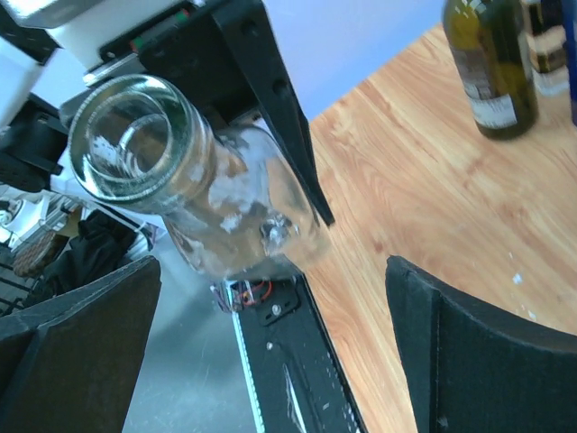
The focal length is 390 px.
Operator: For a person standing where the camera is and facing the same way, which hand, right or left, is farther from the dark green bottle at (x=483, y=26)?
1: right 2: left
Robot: 2: left
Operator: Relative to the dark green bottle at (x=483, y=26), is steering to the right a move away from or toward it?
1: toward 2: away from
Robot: 1: toward
